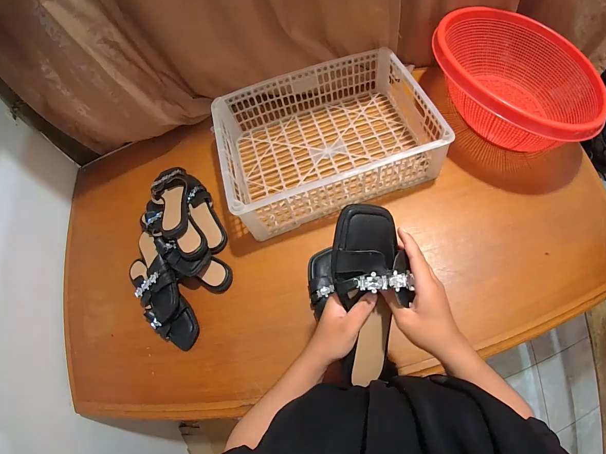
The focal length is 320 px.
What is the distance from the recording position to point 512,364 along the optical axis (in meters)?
1.029

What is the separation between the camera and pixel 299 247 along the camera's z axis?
649 mm

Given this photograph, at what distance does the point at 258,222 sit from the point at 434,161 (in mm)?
377

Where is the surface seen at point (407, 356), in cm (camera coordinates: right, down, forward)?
(18.3, 23.7, 51.8)

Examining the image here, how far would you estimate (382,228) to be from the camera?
1.149 feet

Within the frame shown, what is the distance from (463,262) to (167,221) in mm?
613

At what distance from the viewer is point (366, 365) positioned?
0.364m

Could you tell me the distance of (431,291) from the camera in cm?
31.0

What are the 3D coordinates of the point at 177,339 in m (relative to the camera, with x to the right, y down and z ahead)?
(-0.275, 0.235, 0.611)

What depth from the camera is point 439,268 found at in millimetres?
577

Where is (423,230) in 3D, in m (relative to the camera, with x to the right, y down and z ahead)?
(0.245, 0.007, 0.615)

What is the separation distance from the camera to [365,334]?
36.3 cm

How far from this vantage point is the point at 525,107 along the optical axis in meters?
0.687

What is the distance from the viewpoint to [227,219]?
692mm

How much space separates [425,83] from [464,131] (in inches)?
7.55

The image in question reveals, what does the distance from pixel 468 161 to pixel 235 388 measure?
719 millimetres

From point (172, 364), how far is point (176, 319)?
0.108 m
